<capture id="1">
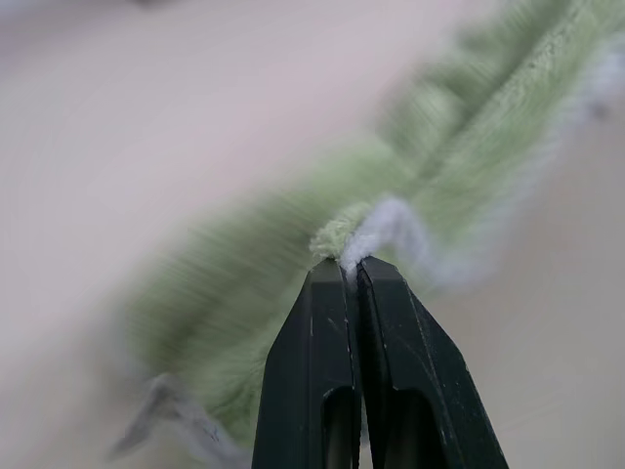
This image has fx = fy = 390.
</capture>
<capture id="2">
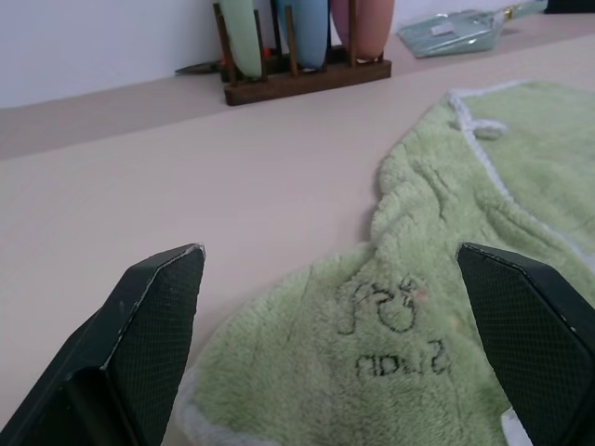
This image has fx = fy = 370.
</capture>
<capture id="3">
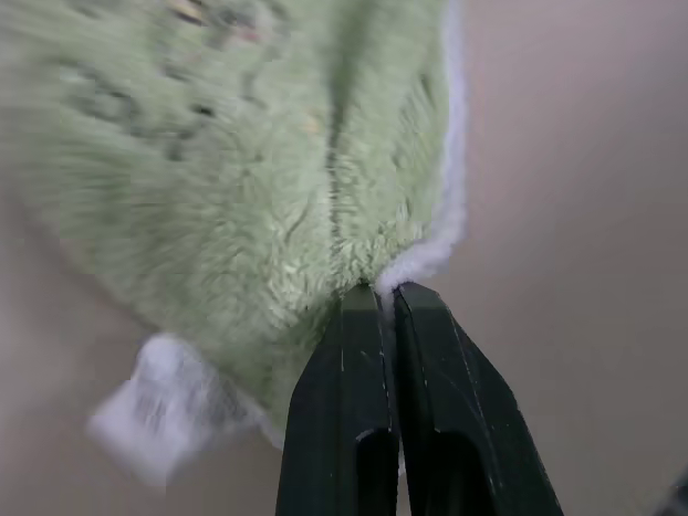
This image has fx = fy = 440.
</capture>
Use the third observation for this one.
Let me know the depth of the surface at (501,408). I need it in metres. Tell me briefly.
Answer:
Close to 0.062 meters.
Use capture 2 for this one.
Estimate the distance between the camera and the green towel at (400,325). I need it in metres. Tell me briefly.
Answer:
Somewhere near 0.156 meters.
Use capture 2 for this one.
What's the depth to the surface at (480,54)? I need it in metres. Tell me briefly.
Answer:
I'd say 0.499 meters.
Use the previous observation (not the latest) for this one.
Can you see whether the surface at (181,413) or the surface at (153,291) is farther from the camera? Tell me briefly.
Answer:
Looks like the surface at (181,413).
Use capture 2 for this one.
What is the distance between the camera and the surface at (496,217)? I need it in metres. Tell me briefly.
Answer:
Roughly 0.220 meters from the viewpoint.
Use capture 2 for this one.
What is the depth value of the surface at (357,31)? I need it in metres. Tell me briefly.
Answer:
Roughly 0.438 meters from the viewpoint.
